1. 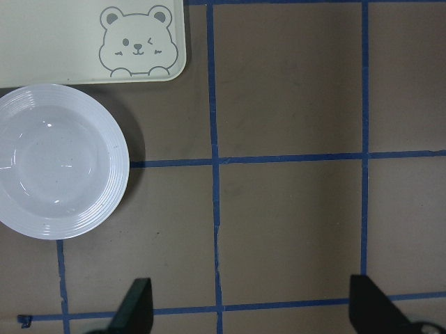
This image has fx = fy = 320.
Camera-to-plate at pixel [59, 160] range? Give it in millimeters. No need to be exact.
Roughly 487 millimetres.

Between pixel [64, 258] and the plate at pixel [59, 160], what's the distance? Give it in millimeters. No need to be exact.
Roughly 153 millimetres.

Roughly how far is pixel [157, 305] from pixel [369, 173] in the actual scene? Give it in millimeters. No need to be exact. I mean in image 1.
Roughly 400 millimetres.

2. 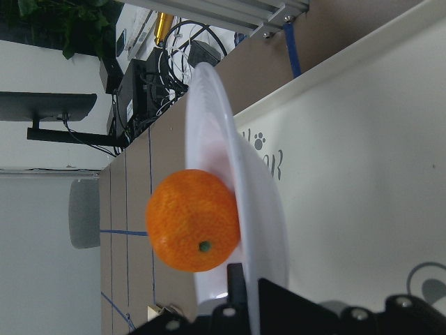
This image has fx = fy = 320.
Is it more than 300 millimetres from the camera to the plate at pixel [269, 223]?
No.

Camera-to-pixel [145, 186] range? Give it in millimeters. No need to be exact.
Roughly 739 millimetres.

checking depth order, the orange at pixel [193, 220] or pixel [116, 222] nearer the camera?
The orange at pixel [193, 220].

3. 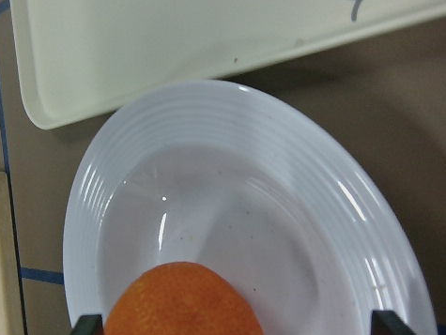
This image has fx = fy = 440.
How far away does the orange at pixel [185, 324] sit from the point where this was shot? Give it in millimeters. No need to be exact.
Roughly 184 millimetres.

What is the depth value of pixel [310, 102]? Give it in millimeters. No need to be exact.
Roughly 204 millimetres.

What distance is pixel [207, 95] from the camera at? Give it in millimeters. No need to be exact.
Roughly 199 millimetres.

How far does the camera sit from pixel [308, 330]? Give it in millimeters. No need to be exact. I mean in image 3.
Roughly 206 millimetres.

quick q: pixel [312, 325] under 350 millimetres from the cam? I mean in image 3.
Yes.

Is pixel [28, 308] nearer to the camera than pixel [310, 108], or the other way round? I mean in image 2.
Pixel [310, 108].

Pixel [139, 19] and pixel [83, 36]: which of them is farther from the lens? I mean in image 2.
Pixel [83, 36].

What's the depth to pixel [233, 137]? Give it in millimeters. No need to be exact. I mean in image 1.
Roughly 501 millimetres.

